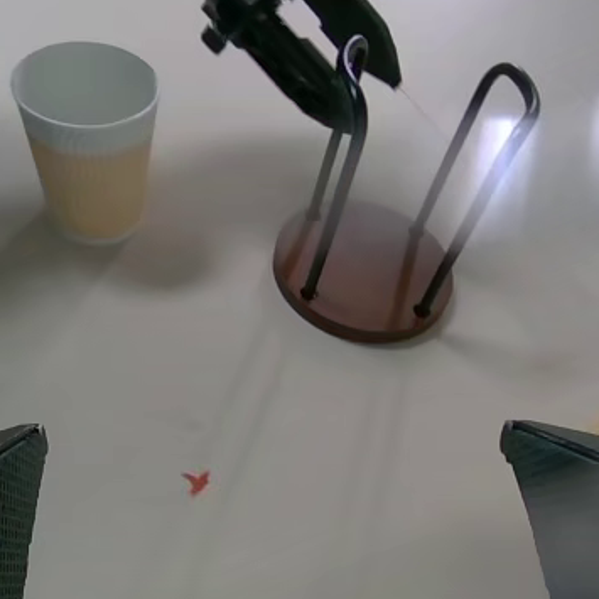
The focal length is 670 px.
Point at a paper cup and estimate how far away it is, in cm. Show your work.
Location: (83, 95)
Endpoints: (85, 43), (85, 242)
Span in the image = 242 - 43 = 199 px
True span ≈ 10.3 cm
Depth = focal length × true span / span in the image = 670 × 10.3 / 199 = 34.7 cm
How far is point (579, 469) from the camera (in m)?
0.083
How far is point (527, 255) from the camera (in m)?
0.416
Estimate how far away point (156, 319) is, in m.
0.359
